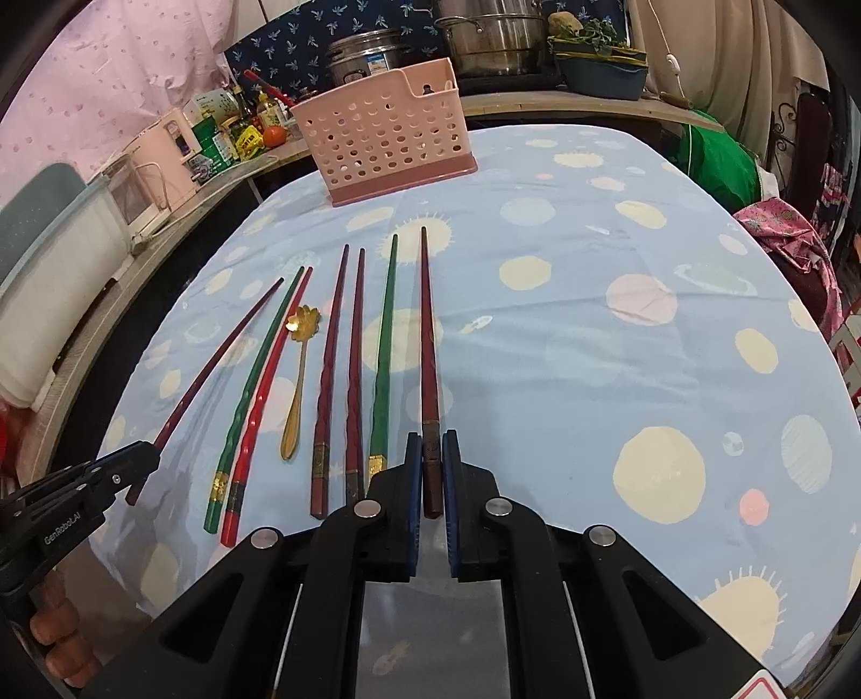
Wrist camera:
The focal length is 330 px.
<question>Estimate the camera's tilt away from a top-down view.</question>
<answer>42 deg</answer>
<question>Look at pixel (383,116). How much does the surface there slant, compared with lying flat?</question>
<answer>89 deg</answer>
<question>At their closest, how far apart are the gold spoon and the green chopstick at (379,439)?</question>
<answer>1.8 in</answer>
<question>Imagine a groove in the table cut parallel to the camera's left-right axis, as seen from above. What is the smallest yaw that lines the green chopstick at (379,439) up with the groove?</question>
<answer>87 deg</answer>
